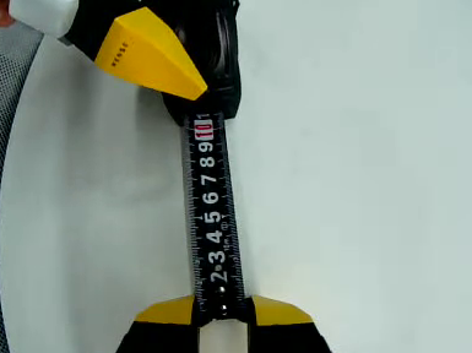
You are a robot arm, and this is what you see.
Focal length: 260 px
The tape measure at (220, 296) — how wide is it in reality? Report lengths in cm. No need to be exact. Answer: 2 cm
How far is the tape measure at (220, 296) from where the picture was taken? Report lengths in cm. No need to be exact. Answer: 11 cm
